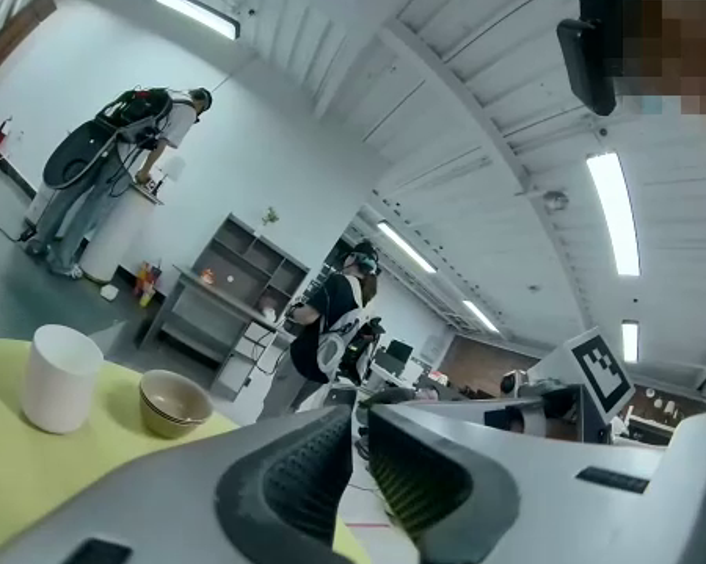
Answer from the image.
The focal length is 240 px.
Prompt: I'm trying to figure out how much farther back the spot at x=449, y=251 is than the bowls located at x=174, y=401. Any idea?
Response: 321 cm

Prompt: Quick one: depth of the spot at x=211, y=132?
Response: 180 cm

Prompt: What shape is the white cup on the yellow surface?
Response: Roughly a cylinder

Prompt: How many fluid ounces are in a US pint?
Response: There are 16 US fluid ounces in a US pint.

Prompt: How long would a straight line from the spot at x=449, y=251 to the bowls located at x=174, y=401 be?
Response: 374 cm

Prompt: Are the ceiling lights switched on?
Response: Yes, the ceiling lights are on.

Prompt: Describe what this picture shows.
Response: A tilted view past a gripper's jaws shows a white cup and a brown bowl on a yellow surface, with people wearing backpacks working in a large white-walled room behind.

